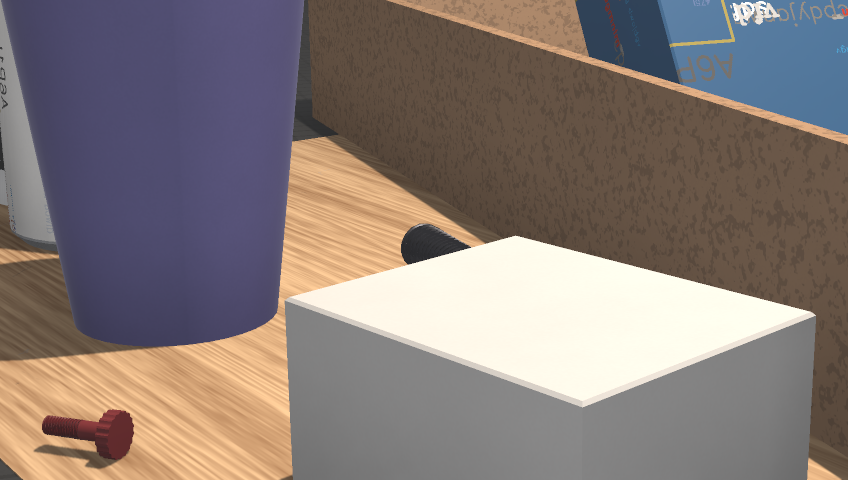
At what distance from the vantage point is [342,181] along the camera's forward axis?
2.105 feet

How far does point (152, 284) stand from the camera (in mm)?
431

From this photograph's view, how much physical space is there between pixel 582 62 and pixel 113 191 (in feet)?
0.500

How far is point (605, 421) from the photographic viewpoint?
272 mm

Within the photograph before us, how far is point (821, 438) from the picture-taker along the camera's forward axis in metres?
0.362

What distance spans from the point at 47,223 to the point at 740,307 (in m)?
0.299

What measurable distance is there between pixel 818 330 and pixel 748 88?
164 millimetres

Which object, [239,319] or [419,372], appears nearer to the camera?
[419,372]

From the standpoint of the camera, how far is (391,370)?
0.306 meters

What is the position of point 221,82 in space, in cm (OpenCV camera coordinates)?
(-5.7, -4.4, 41.4)

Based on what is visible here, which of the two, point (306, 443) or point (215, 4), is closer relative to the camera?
point (306, 443)

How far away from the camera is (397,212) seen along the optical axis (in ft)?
1.928

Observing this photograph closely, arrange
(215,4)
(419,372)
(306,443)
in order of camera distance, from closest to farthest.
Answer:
(419,372) → (306,443) → (215,4)

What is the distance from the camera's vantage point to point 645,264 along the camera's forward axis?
0.441 meters

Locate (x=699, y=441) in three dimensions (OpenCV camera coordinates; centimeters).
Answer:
(5.5, 4.0, 29.3)

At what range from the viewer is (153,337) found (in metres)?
0.437

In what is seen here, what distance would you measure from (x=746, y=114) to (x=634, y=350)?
11.0cm

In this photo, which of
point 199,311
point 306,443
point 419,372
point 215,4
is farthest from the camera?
point 199,311

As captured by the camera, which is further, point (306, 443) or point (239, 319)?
point (239, 319)

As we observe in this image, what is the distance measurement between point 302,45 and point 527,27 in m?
0.288

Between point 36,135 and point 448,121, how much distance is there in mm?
200

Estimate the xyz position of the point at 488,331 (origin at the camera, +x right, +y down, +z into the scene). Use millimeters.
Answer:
(13, 19, 305)

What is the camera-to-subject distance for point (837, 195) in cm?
34.5
